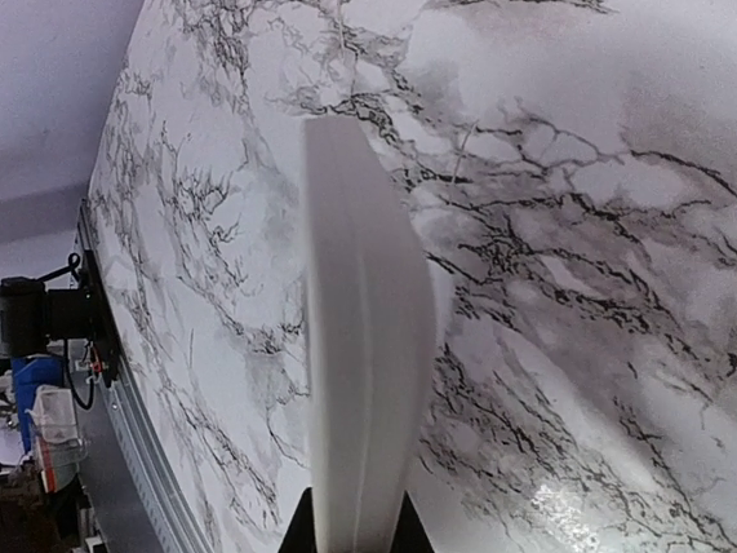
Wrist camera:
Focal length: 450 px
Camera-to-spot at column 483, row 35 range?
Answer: 5.4 inches
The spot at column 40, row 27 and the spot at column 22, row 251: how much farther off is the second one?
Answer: 6.3 inches
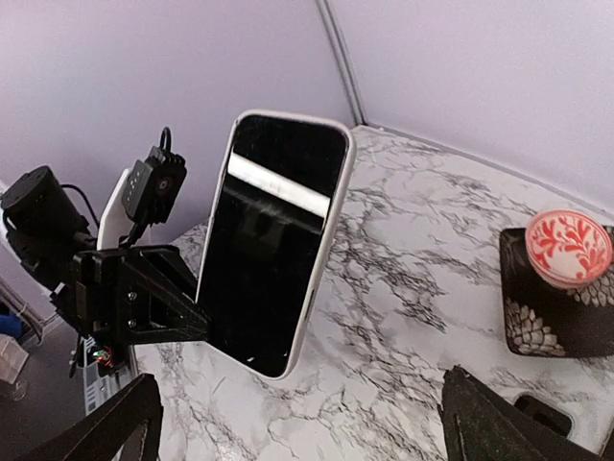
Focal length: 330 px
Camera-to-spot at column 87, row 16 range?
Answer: 18.4 inches
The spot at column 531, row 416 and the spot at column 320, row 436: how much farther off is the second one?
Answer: 3.1 inches
